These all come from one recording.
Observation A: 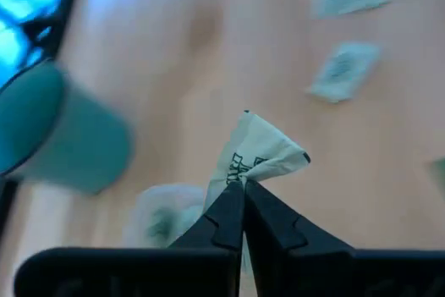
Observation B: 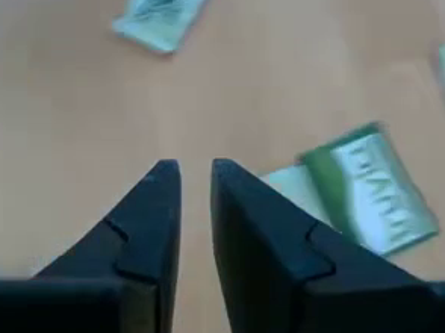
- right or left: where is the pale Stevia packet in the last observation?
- Right.
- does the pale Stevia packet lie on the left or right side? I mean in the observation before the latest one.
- Right.
